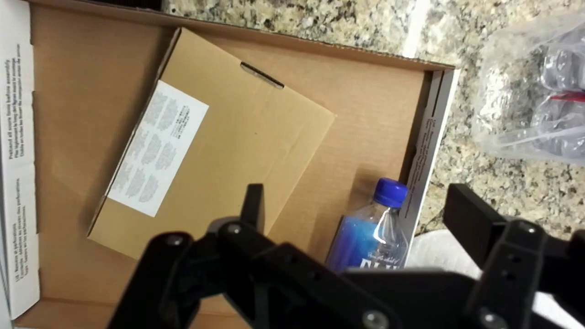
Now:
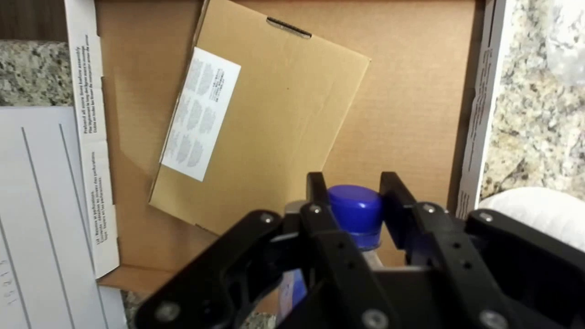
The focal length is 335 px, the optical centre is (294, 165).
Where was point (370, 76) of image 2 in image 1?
[331, 126]
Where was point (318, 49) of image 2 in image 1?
[289, 100]
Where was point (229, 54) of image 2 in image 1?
[197, 92]
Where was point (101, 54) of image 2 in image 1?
[33, 66]
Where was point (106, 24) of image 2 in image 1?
[42, 33]
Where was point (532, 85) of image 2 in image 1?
[458, 147]
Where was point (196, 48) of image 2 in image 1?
[160, 81]
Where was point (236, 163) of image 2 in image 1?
[195, 201]
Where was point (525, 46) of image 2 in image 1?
[456, 116]
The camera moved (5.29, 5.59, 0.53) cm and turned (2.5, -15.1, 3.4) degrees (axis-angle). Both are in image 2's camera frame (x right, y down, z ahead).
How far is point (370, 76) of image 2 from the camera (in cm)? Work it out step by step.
In image 1: (331, 126)
Lens distortion: small
Corrected for the turn = (331, 126) rotated by (-2.5, 15.1, -3.4) degrees = (423, 134)
Disparity in y = 134 - 76 = 58 px
Pixels from centre = 134 - 165 = -31 px
Depth = (focal length * move down - pixels from centre * move ahead) / disparity = (335 * 5.59 - (-31) * 0.53) / 58 = (1872.65 - (-16.43)) / 58 = 1889.08 / 58 = 32.6 cm
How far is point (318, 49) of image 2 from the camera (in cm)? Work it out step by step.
In image 1: (289, 100)
Lens distortion: small
Corrected for the turn = (289, 100) rotated by (-2.5, 15.1, -3.4) degrees = (375, 111)
Disparity in y = 111 - 49 = 62 px
Pixels from centre = 111 - 165 = -54 px
Depth = (focal length * move down - pixels from centre * move ahead) / disparity = (335 * 5.59 - (-54) * 0.53) / 62 = (1872.65 - (-28.62)) / 62 = 1901.27 / 62 = 30.7 cm
